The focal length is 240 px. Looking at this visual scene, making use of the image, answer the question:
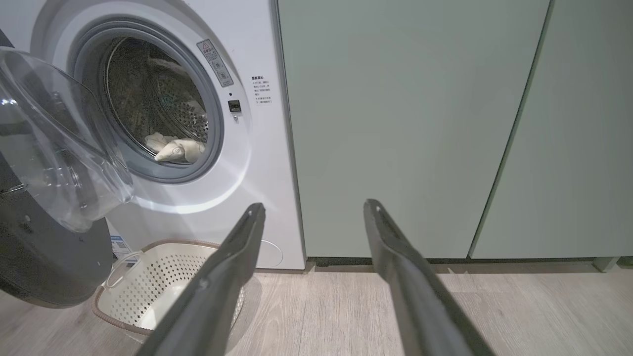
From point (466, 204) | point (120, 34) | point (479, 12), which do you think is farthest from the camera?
point (466, 204)

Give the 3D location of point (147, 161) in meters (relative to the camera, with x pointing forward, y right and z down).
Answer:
(0.587, -0.413, -0.036)

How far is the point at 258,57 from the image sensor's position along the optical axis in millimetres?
394

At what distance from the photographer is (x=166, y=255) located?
635mm

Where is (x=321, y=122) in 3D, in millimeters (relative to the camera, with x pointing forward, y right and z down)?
(445, 13, -99)

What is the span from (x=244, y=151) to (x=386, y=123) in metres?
0.288

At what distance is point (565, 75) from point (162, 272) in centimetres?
96.7

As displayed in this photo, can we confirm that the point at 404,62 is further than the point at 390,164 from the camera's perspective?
No

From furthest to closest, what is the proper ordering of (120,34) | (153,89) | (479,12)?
1. (153,89)
2. (120,34)
3. (479,12)

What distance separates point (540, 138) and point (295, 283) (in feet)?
2.090

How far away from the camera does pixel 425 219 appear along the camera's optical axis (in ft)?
1.789

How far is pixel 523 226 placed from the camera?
0.537 meters

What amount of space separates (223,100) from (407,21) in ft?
1.113

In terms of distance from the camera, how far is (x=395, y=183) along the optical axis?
0.501 meters

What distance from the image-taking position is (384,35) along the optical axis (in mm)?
371

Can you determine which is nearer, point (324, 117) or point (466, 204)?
point (324, 117)

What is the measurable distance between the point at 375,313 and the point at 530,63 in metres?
0.586

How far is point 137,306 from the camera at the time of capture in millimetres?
573

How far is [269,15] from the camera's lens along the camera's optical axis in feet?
1.197

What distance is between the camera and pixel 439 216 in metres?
0.538

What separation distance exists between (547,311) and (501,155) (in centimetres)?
42.1

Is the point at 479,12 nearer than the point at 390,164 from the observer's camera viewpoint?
Yes

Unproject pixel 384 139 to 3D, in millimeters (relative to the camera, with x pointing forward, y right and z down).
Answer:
(454, 131, -70)
